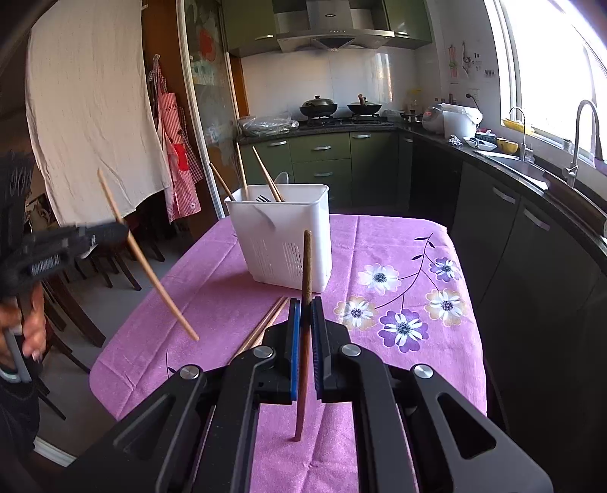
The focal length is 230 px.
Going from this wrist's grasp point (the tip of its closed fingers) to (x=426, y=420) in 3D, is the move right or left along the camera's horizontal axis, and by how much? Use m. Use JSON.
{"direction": "right", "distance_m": 0.036}

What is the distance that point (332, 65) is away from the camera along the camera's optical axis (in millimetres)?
1691

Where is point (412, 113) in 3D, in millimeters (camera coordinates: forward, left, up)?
(1675, -999, 1233)

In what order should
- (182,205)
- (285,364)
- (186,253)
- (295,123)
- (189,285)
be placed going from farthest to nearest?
(295,123) → (182,205) → (186,253) → (189,285) → (285,364)

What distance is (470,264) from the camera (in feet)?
2.928

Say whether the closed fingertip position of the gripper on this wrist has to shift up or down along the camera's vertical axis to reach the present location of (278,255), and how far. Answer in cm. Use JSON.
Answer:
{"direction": "up", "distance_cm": 2.9}

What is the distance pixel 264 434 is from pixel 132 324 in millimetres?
326

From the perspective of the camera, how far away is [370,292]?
35.4 cm

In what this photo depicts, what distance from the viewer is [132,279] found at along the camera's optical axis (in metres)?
1.517

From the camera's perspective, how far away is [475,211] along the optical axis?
2.663ft

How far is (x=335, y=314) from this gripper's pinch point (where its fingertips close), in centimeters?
21.4

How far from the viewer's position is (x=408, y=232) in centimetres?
47.5

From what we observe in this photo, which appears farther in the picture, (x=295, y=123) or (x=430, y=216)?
(x=295, y=123)

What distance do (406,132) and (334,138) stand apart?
1.823 feet

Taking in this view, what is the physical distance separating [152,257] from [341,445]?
89.79 inches

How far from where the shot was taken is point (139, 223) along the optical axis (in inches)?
63.17

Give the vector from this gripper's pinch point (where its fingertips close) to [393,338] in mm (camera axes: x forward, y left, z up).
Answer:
(151, -121, -81)

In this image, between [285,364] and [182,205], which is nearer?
[285,364]

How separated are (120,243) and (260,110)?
7.405 feet

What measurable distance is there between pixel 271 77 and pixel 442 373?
7.948ft

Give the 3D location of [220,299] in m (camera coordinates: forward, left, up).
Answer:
(0.384, 0.142, -0.086)

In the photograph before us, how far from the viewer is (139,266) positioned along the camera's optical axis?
71.68 inches

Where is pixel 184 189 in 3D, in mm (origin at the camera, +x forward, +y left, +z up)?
(1213, 683, 357)

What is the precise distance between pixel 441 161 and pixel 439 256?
0.941 m

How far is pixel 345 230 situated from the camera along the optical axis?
51.4 cm

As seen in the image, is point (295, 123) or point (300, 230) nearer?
point (300, 230)

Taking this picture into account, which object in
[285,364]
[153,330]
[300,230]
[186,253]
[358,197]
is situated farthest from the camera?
[358,197]
